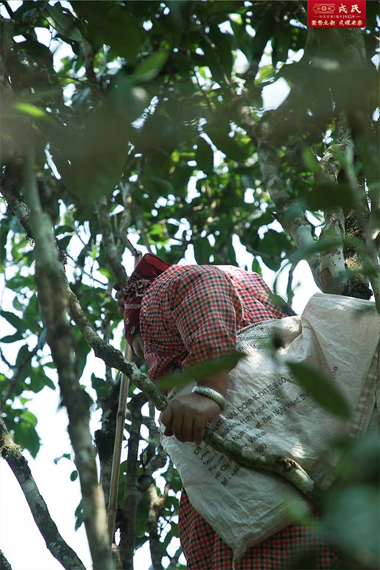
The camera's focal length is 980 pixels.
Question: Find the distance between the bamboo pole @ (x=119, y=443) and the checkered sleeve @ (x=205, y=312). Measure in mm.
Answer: Straight line: 942 millimeters.

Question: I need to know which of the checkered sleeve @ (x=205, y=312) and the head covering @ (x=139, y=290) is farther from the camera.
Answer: The head covering, it's more distant.

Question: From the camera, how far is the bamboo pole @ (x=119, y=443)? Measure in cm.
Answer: I'd say 330 centimeters.

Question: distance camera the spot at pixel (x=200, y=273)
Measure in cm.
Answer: 263 centimeters from the camera.

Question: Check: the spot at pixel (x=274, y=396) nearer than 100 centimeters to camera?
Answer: No.

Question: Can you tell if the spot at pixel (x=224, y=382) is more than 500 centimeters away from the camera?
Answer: No.

